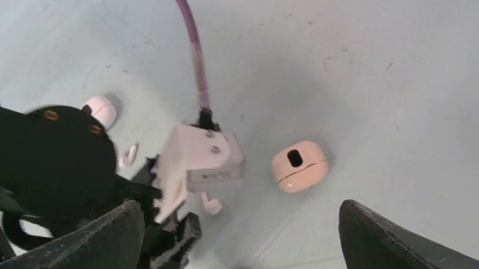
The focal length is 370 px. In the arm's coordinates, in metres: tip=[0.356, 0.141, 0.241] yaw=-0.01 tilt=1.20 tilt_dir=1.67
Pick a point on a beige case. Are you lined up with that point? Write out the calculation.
Beige case: at (297, 178)
Going straight down, the gripper lands at: (307, 249)
Error right in the picture ≈ -0.004 m
Error up in the picture ≈ 0.066 m
Picture right, in the arm's axes = (cos(yaw), sin(yaw)) = (cos(-0.01), sin(-0.01)) = (1.000, -0.010)
Picture up, in the arm's axes = (-sin(yaw), cos(yaw)) = (0.010, 1.000)
Move = error right × picture right + error up × picture up = -0.004 × (1.000, -0.010) + 0.066 × (0.010, 1.000) = (-0.003, 0.066) m
New position = tip + move = (0.356, 0.141) + (-0.003, 0.066) = (0.353, 0.207) m
Distance to move = √((-0.003)² + 0.066²) = 0.066 m
Lined up (within 0.02 m)? 0.066 ≥ 0.02, so no
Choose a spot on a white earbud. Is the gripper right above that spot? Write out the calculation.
White earbud: at (211, 204)
Going straight down, the gripper lands at: (307, 249)
Error right in the picture ≈ -0.097 m
Error up in the picture ≈ 0.048 m
Picture right, in the arm's axes = (cos(yaw), sin(yaw)) = (cos(-0.01), sin(-0.01)) = (1.000, -0.010)
Picture up, in the arm's axes = (-sin(yaw), cos(yaw)) = (0.010, 1.000)
Move = error right × picture right + error up × picture up = -0.097 × (1.000, -0.010) + 0.048 × (0.010, 1.000) = (-0.097, 0.049) m
New position = tip + move = (0.356, 0.141) + (-0.097, 0.049) = (0.259, 0.190) m
Distance to move = √((-0.097)² + 0.049²) = 0.109 m
Lined up (within 0.02 m)? 0.109 ≥ 0.02, so no
